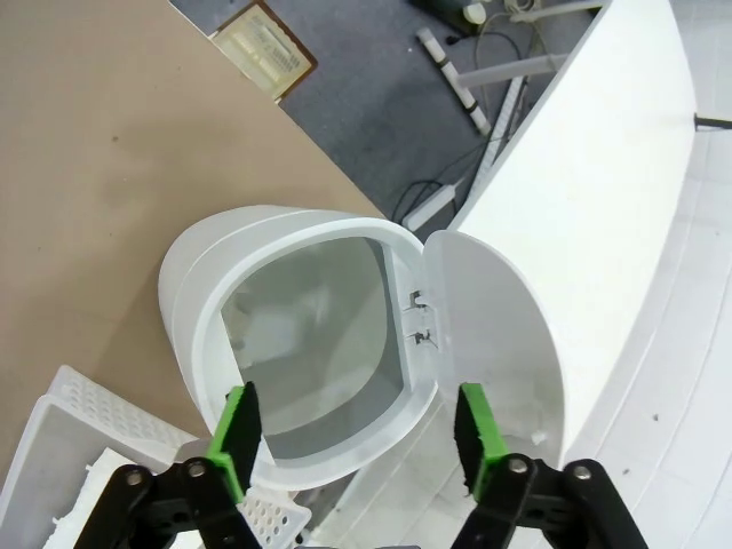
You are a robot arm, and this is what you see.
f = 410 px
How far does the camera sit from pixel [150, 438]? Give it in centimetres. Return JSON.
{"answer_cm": 21.8}
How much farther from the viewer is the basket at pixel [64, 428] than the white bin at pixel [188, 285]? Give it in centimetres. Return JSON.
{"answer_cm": 5.8}
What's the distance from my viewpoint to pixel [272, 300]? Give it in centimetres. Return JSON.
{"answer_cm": 30.2}
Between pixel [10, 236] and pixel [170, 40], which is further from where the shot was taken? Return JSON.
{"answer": "pixel [170, 40]"}
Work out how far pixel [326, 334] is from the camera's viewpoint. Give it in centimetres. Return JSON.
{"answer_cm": 32.4}
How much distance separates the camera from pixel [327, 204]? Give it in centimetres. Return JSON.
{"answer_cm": 32.0}
